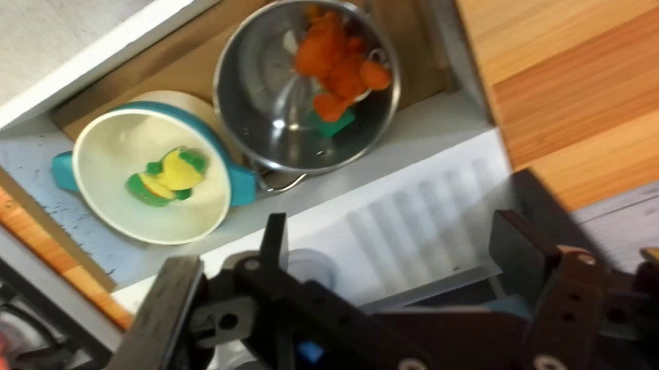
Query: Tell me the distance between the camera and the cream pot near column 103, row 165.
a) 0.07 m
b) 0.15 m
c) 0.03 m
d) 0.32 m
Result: d
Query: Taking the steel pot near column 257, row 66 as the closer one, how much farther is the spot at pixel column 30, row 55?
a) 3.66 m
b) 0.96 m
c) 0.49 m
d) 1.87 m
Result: c
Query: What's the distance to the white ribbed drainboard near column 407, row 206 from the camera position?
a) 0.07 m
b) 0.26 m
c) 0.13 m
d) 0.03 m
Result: b
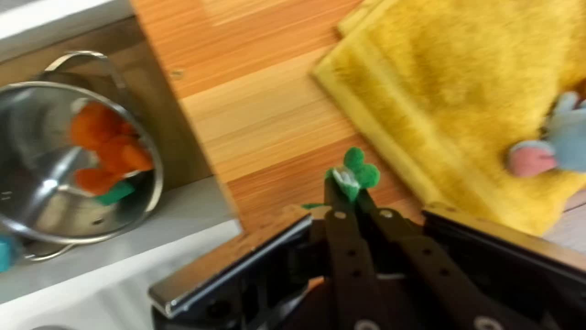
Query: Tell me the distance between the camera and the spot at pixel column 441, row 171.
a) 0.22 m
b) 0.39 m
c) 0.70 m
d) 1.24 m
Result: a
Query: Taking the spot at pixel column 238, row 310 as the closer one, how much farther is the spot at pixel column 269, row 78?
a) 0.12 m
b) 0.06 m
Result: a
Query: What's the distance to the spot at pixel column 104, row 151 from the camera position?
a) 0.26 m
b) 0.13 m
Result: a
